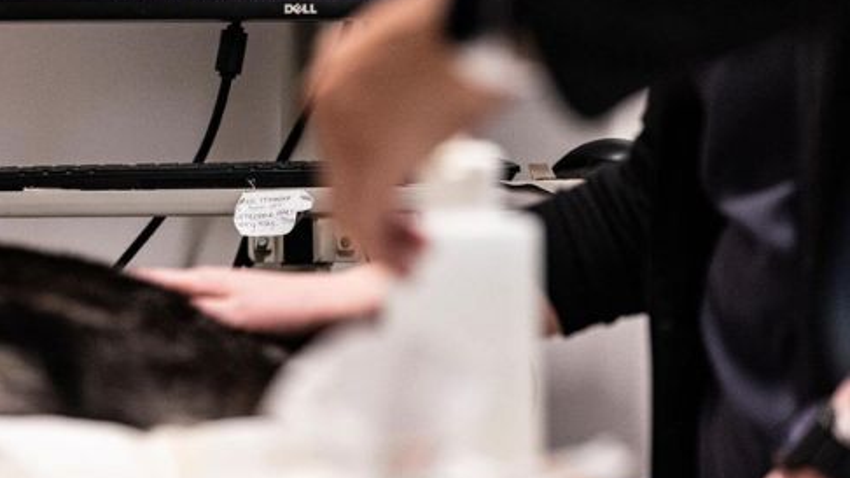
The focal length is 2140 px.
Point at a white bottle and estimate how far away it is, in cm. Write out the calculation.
Position in the image: (476, 317)
Edge pixels: (466, 139), (487, 471)
Size in pixels = √((487 - 466)² + (471 - 139)²) = 333 px
Physical size ≈ 15.7 cm
Depth = focal length × physical size / size in pixels = 2140 × 15.7 / 333 = 100.9 cm
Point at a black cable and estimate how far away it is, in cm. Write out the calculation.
Position in the image: (215, 121)
Edge pixels: (119, 270), (243, 28)
Size in pixels = √((243 - 119)² + (270 - 28)²) = 272 px
Physical size ≈ 25.7 cm
Depth = focal length × physical size / size in pixels = 2140 × 25.7 / 272 = 202.2 cm
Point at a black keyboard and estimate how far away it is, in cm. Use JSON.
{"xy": [175, 175], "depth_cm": 180.9}
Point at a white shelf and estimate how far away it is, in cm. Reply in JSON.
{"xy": [142, 203], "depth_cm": 179.0}
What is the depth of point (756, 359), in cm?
139.0
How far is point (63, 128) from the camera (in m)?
2.09
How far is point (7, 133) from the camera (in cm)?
208.6
